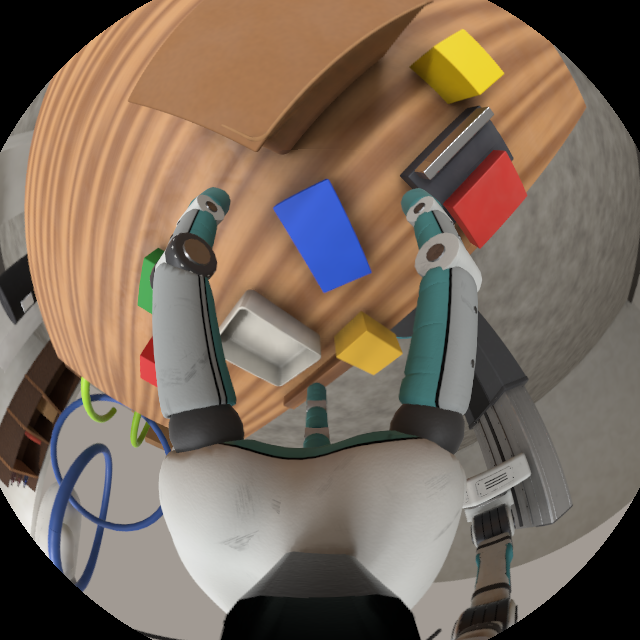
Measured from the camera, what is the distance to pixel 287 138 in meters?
0.142

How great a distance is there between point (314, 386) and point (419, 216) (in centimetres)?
16.2

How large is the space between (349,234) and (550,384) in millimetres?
6112

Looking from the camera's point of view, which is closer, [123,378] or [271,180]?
[271,180]

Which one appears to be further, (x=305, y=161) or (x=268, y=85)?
(x=305, y=161)

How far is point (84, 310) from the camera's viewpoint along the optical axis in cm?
31.6

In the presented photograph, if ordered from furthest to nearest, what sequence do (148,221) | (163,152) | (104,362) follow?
(104,362) > (148,221) > (163,152)

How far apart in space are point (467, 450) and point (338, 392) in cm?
556.8

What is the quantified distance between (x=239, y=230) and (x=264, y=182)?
0.236 feet

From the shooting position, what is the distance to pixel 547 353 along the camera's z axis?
77.61 inches

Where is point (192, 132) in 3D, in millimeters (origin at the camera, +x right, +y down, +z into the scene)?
(-158, -232, 164)

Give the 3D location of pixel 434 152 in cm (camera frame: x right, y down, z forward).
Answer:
(12.5, -18.3, 16.5)

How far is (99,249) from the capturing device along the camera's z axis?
0.780 feet

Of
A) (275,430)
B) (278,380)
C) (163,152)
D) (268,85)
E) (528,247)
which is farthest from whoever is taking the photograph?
(275,430)

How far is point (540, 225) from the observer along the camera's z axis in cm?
92.7

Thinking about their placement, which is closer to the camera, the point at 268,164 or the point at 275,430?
the point at 268,164

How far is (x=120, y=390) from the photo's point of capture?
54.2 centimetres

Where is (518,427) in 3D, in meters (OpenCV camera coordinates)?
(0.553, 0.300, 0.372)

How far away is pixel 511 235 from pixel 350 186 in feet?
5.184

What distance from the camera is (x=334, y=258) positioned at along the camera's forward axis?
10.16 inches

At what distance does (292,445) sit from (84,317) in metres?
3.330

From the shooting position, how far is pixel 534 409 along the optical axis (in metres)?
0.378

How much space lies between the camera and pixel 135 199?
0.669 ft
